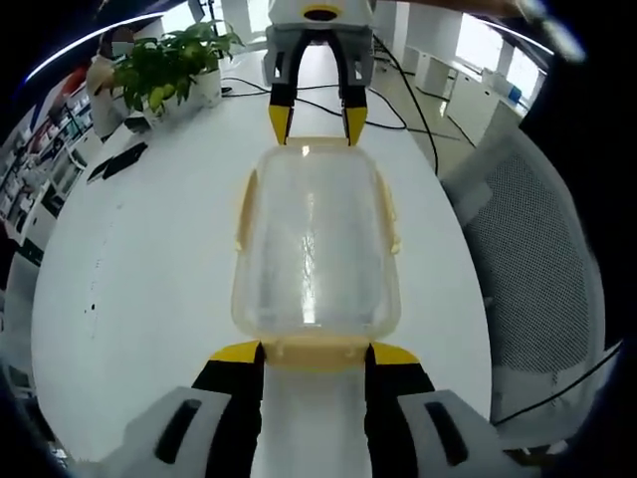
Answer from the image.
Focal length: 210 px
Measured from the camera, is the spot at pixel (160, 268) farther than the spot at pixel (137, 207)? Answer: no
How far from the camera would you say the spot at pixel (250, 336) is? Answer: 18.8 cm
What's the depth of the spot at pixel (490, 220) in this frame? Answer: 24.3 cm
Which one's nearer, the spot at pixel (390, 170) or the spot at pixel (441, 95)? Answer: the spot at pixel (390, 170)
Roughly how far is the spot at pixel (137, 207) from the spot at pixel (441, 95) in the actual scene? Answer: 403.1 cm
100 cm: is the spot at pixel (301, 85) farther than that from the camera? Answer: no
How far are the spot at pixel (301, 85) and the spot at pixel (250, 336) from each other? Answer: 64.6 cm
